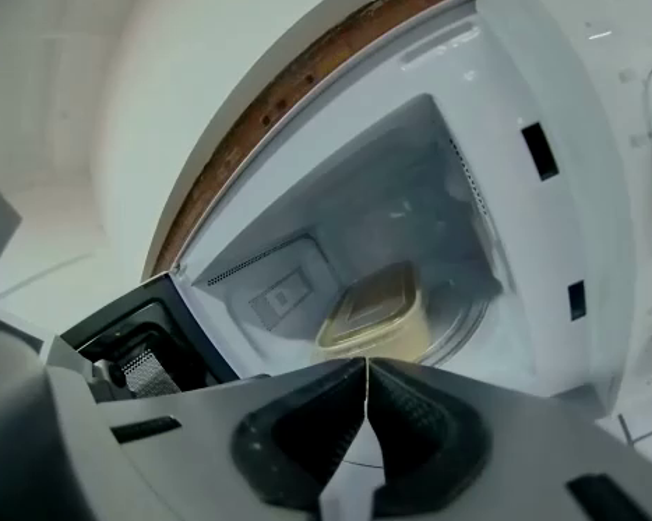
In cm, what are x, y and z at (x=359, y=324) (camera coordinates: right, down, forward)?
(3.1, 6.1, 19.3)

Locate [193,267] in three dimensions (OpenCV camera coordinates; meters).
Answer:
(-0.142, 0.008, 0.213)

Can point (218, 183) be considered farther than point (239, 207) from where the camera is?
Yes

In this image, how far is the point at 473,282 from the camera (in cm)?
21.6

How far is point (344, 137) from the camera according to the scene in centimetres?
9.3

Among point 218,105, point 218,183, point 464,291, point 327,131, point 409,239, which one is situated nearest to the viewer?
point 327,131

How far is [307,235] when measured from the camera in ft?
1.394

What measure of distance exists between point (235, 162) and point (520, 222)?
34.38 inches

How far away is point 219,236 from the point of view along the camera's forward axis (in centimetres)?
16.8

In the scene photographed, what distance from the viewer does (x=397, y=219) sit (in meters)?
0.354

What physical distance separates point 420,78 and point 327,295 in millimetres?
395

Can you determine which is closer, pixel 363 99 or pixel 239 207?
pixel 363 99

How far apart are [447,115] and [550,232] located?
0.070m

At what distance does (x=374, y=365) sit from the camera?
9.4 cm

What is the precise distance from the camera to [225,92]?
49.4 cm

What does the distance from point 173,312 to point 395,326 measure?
23.8 cm

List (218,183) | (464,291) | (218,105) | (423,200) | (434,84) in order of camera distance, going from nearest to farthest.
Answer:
(434,84) < (464,291) < (423,200) < (218,105) < (218,183)

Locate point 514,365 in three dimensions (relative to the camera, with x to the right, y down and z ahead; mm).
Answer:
(128, 76, 103)

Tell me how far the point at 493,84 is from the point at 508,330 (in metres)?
0.172

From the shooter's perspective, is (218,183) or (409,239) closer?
(409,239)

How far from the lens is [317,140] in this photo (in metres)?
0.099

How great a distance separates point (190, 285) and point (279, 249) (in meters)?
0.160

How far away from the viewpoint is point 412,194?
32.2cm
